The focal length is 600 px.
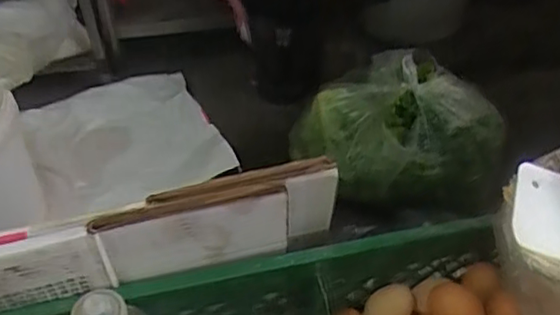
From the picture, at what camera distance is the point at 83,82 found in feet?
5.886

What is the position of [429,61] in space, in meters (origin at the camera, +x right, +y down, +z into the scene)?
(0.357, -0.228, 1.421)

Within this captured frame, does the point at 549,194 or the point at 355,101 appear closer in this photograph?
the point at 549,194

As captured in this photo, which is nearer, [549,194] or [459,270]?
[549,194]

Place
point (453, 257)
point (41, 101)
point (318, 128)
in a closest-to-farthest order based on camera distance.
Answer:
point (453, 257)
point (318, 128)
point (41, 101)

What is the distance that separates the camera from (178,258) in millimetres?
530

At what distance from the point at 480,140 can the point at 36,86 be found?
130.9cm

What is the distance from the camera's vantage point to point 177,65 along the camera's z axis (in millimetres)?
1813

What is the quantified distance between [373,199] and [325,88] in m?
0.300

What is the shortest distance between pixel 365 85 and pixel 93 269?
1.032m

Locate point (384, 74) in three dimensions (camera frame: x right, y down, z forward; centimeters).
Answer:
(25.1, -20.1, 143.5)

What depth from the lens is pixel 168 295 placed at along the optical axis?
525mm

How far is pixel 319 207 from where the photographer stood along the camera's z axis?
0.564 metres

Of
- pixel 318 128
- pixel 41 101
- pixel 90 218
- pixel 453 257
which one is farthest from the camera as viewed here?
pixel 41 101

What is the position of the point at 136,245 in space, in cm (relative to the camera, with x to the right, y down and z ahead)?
(-11.9, 7.3, 49.4)

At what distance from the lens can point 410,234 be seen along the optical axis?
1.848 ft

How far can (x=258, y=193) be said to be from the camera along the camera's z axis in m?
0.497

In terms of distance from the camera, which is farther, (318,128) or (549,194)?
(318,128)

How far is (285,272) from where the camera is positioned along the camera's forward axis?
548 mm

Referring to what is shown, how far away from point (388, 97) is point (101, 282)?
996 mm

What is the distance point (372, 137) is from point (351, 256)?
0.847m

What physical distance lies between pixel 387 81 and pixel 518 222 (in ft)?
3.129

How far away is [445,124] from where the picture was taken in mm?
1347
